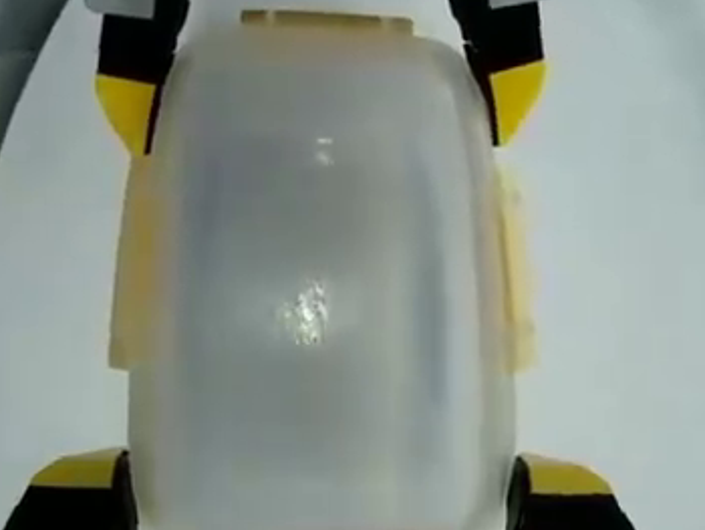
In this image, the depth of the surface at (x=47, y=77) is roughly 0.195 metres.
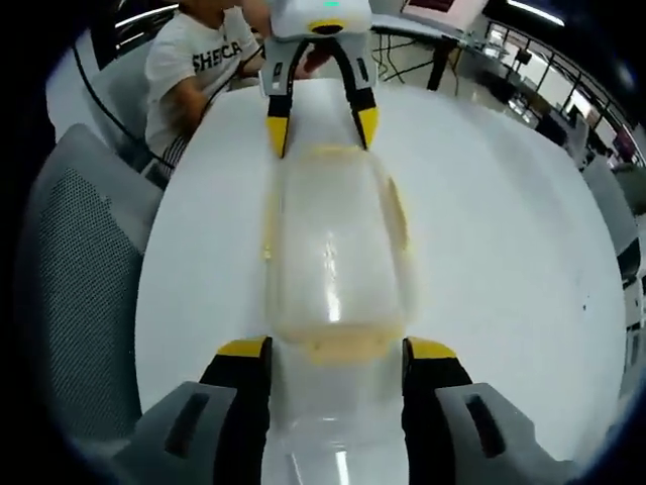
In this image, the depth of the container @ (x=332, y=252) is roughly 0.171 metres.
